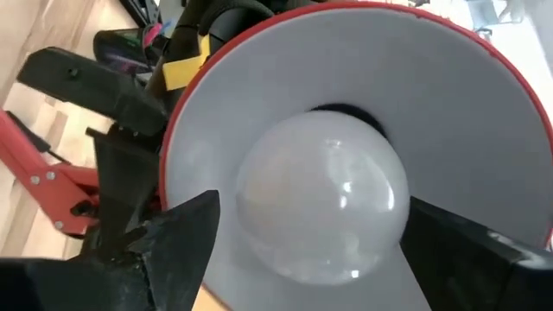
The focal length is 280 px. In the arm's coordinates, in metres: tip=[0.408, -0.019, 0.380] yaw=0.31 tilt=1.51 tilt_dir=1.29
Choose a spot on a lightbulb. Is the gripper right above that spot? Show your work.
Lightbulb: at (321, 208)
Spot straight below the gripper: (306, 204)
Gap right in the picture ≈ -0.019 m (as if seen from straight overhead; perspective puts the point's pixel right of the landing spot)
Gap up in the picture ≈ -0.011 m
Picture right, in the arm's axes = (cos(yaw), sin(yaw)) = (cos(0.31), sin(0.31)) = (0.952, 0.305)
Picture up, in the arm's axes = (-sin(yaw), cos(yaw)) = (-0.305, 0.952)
Move = gap right × picture right + gap up × picture up = -0.019 × (0.952, 0.305) + (-0.011) × (-0.305, 0.952) = (-0.015, -0.016) m
Goal = tip + move = (0.408, -0.019) + (-0.015, -0.016) = (0.393, -0.035) m
Length of the move = √((-0.015)² + (-0.016)²) = 0.022 m
Lined up (within 0.02 m)? 0.022 ≥ 0.02, so no
